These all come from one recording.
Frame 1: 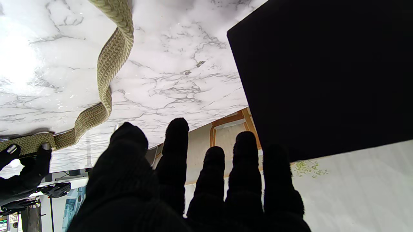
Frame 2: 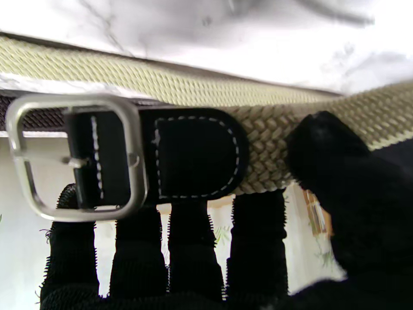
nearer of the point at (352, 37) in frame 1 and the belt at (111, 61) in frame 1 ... The point at (352, 37) in frame 1.
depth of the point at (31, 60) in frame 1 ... 16.5 centimeters.
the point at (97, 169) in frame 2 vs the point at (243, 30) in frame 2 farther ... The point at (243, 30) in frame 2.
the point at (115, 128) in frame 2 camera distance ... 7.7 centimeters.
